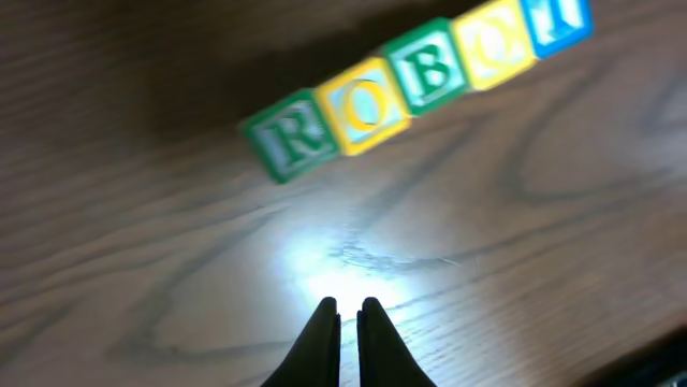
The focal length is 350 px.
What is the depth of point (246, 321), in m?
0.178
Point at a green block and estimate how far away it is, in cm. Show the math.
Location: (421, 54)
Opposite edges: (413, 30), (447, 101)
Apparent size = √((447 - 413)² + (101 - 30)²) = 79 px
Physical size ≈ 3.1 cm
Depth = focal length × physical size / apparent size = 350 × 3.1 / 79 = 13.7 cm
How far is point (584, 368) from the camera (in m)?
0.236
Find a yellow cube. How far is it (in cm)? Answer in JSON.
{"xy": [490, 30], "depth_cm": 14.0}
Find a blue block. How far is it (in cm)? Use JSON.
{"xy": [559, 17], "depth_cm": 14.5}
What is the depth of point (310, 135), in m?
0.134
